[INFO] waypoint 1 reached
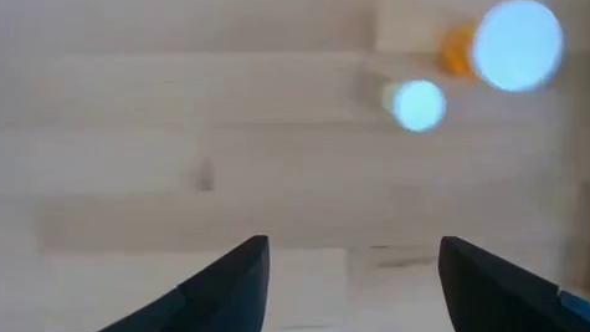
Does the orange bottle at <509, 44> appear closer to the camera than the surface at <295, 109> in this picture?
yes
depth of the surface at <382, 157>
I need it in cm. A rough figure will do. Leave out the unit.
29
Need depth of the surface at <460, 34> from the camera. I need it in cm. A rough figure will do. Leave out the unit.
27
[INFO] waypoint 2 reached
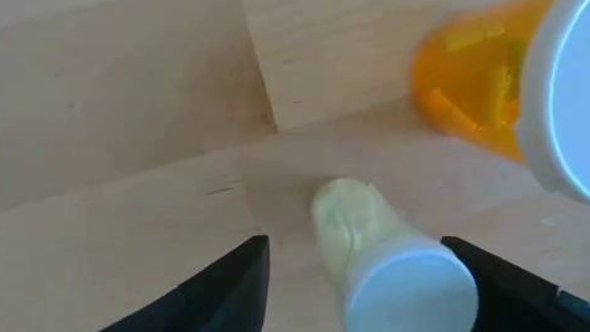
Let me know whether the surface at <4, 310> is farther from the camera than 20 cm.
no
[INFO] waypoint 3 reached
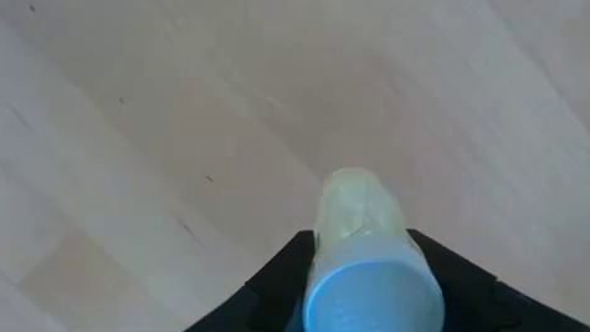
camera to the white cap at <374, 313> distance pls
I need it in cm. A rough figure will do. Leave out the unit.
7
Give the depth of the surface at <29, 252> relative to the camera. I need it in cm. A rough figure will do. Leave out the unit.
20
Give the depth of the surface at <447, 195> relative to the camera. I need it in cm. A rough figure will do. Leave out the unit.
17
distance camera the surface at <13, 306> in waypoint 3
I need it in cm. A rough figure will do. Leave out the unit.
20
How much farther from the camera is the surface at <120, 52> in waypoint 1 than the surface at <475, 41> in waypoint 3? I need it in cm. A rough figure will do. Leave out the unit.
13
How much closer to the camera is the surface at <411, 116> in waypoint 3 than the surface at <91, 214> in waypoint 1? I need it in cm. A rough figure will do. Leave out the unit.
15
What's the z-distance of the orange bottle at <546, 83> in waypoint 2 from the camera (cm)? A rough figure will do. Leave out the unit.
6
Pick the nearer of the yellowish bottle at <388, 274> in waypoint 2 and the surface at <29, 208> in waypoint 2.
yellowish bottle at <388, 274> in waypoint 2
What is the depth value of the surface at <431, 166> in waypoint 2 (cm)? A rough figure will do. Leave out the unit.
14
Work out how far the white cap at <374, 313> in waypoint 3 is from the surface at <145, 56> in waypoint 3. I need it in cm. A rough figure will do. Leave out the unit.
14
